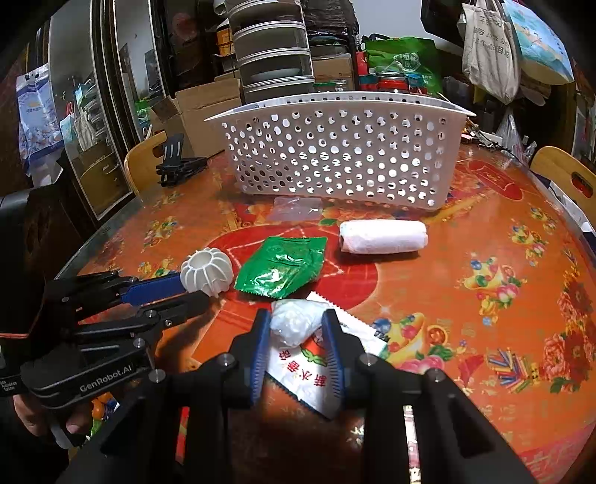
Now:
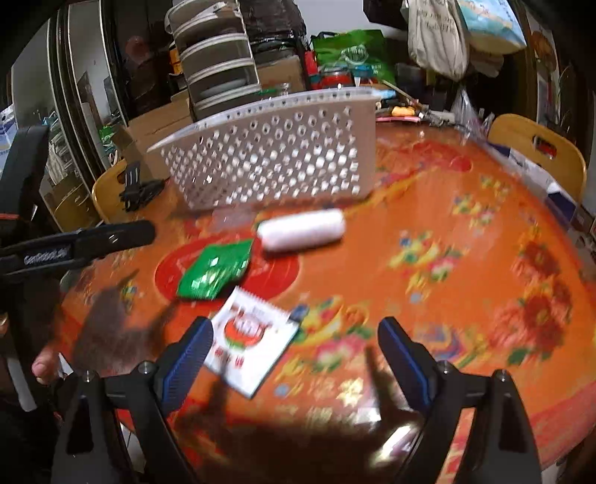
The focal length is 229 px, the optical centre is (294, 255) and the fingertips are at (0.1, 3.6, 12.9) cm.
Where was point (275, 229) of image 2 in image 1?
[359, 232]
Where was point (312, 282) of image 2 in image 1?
[392, 294]
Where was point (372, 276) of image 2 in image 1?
[449, 295]
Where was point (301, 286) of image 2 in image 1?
[381, 298]
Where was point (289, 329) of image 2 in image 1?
[378, 346]
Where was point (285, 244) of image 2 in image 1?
[368, 250]
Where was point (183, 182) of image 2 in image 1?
[241, 162]
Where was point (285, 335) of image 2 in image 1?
[375, 352]
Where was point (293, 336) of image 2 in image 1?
[380, 353]
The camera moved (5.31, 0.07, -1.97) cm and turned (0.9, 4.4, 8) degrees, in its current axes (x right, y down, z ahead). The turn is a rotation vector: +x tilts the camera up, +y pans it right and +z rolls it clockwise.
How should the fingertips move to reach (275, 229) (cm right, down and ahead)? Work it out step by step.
In image 1: (359, 232)
Lens distortion: small
Corrected for the turn = (359, 232) rotated by (-0.9, -4.4, -8) degrees = (337, 229)
Disparity in x = 337 - 275 = 62 px
Pixels from centre = 337 - 294 = 43 px
Depth = (focal length * move right - pixels from centre * move ahead) / disparity = (229 * 5.31 - 43 * (-1.97)) / 62 = (1215.99 - (-84.71)) / 62 = 1300.7 / 62 = 21.0 cm
Right of the camera = (x - centre x) * depth / focal length = (275 - 294) * 21.0 / 229 = -1.7 cm
Down from the camera = (y - centre y) * depth / focal length = (229 - 255) * 21.0 / 229 = -2.4 cm
From the fingertips = (right, down, depth) - fingertips = (-1.7, -2.4, 21.0) - (0.1, 3.6, 12.9) = (-1.8, -6.0, 8.1) cm
Would the fingertips close on that exact spot? no
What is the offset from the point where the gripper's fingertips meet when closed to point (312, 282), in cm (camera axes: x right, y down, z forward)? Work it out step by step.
In image 1: (392, 294)
Lens distortion: too large to triangulate
Estimated depth ≈ 19.2 cm
Right of the camera = (x - centre x) * depth / focal length = (312 - 294) * 19.2 / 229 = 1.5 cm
Down from the camera = (y - centre y) * depth / focal length = (282 - 255) * 19.2 / 229 = 2.3 cm
From the fingertips = (right, down, depth) - fingertips = (1.5, 2.3, 19.2) - (0.1, 3.6, 12.9) = (1.4, -1.3, 6.3) cm
Would the fingertips close on that exact spot? no
